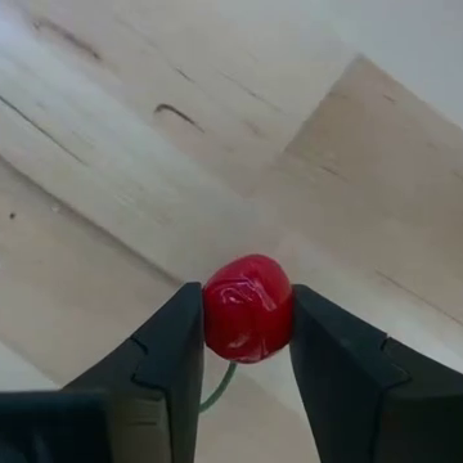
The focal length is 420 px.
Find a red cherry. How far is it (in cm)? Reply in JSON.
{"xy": [247, 291], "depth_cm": 9.5}
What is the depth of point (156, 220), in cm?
11.8
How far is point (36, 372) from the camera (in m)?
0.138
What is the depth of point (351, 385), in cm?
6.9
